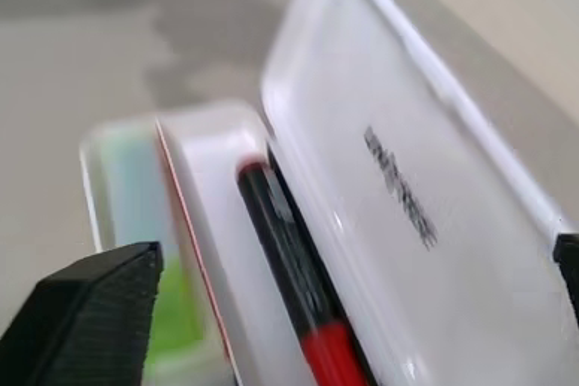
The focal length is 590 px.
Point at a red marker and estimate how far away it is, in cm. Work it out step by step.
Pixel: (324, 331)
Edge pixels: (283, 298), (322, 283)
Span in pixels = √((322 - 283)² + (298 - 283)²) = 42 px
True span ≈ 1.6 cm
Distance from the camera = focal length × true span / span in pixels = 590 × 1.6 / 42 = 22.5 cm
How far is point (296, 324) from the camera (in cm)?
22.1
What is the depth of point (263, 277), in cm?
24.6
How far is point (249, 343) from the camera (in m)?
0.23
